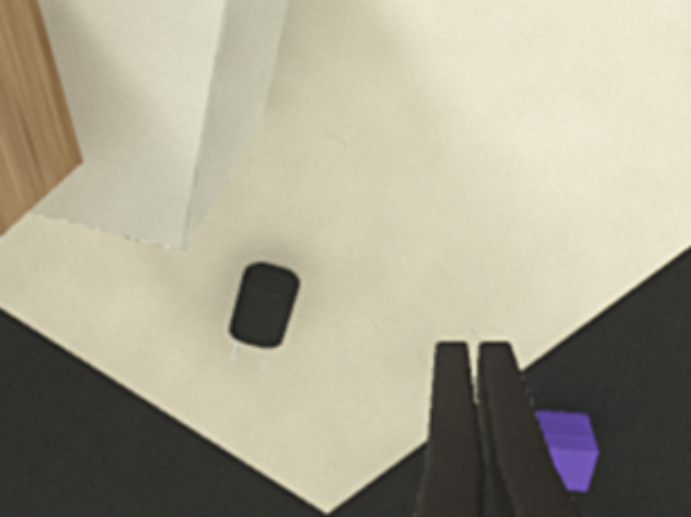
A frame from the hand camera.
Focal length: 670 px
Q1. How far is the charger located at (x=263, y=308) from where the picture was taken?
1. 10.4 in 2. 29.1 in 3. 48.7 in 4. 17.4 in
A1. 1. 10.4 in

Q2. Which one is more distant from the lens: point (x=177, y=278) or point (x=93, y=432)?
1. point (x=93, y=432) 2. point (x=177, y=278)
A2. 1. point (x=93, y=432)

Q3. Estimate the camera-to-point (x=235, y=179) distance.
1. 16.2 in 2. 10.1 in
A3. 2. 10.1 in

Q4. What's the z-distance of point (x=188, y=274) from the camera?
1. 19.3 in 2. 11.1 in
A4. 2. 11.1 in

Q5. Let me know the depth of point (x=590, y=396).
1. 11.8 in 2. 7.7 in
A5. 1. 11.8 in

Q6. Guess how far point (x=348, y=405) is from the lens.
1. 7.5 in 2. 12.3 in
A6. 2. 12.3 in

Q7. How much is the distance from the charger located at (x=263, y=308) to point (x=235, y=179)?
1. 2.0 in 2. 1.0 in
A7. 1. 2.0 in

